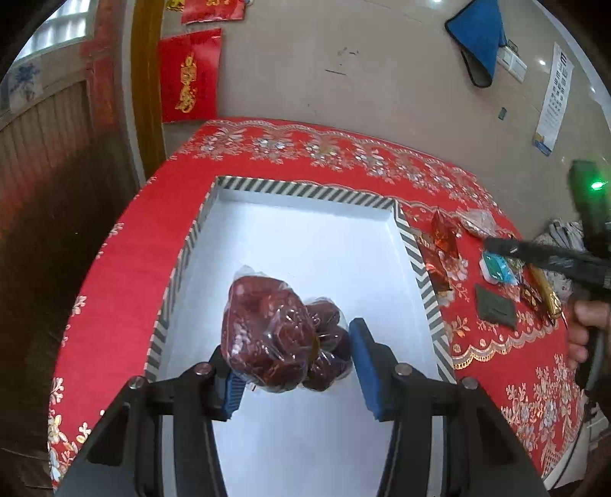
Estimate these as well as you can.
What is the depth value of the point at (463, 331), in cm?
21.6cm
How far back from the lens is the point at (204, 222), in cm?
23.5cm
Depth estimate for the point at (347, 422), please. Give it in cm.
14.4cm
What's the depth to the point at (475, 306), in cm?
24.3cm
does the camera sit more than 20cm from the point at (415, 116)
Yes
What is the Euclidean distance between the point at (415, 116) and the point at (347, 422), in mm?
700mm
